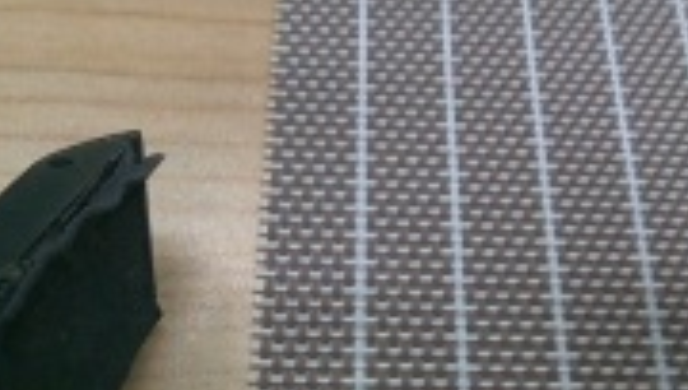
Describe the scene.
A woven, grey-brown mat with pale stripes lies on a light wooden surface, filling the right side of the view. A dark, angular piece with a ragged edge, probably a gripper finger, reaches in from the left.
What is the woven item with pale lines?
Most likely a placemat
Looking at this photo, what's the depth of the spot at pixel <162, 36>? Tell me briefly.
0.124 metres from the camera.
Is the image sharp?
No, it's somewhat blurry
Taking depth into account, what's the distance between the placemat @ <579, 59> and the spot at pixel <456, 196>? Answer in a sentence.
The distance is about 0.031 metres.
The spot at pixel <59, 273> and the placemat @ <579, 59>: which one is nearer to the camera? Answer in a sentence.
That's the spot at pixel <59, 273>.
